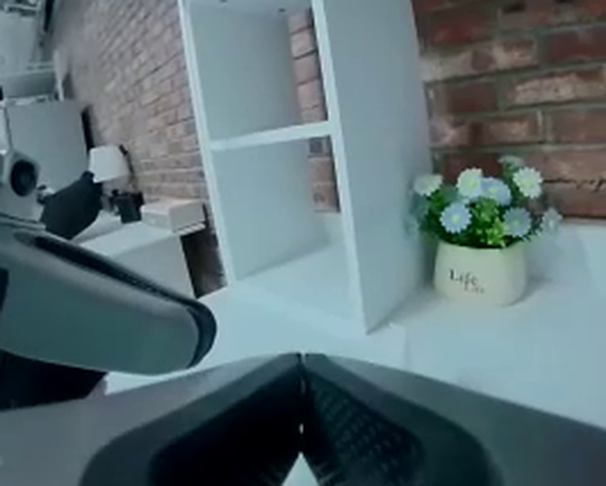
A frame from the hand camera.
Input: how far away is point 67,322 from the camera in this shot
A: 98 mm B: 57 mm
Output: A: 98 mm
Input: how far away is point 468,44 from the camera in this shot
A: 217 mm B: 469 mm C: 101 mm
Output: B: 469 mm
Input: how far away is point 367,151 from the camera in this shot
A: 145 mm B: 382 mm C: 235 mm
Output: B: 382 mm
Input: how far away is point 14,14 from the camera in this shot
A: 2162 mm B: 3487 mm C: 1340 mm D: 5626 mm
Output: A: 2162 mm
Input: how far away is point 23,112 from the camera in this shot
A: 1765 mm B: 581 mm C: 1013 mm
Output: A: 1765 mm
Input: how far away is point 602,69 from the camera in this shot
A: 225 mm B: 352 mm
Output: B: 352 mm
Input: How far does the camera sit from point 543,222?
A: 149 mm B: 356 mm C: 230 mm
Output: B: 356 mm
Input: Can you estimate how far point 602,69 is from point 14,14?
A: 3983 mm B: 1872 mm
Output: A: 3983 mm
